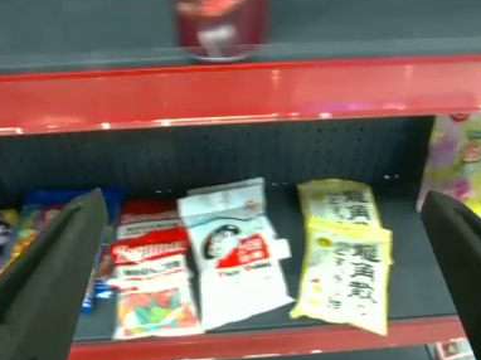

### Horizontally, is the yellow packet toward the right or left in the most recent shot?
right

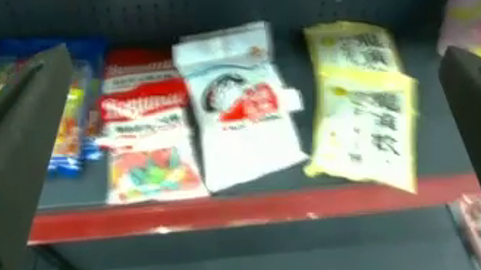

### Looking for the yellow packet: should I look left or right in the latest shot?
right

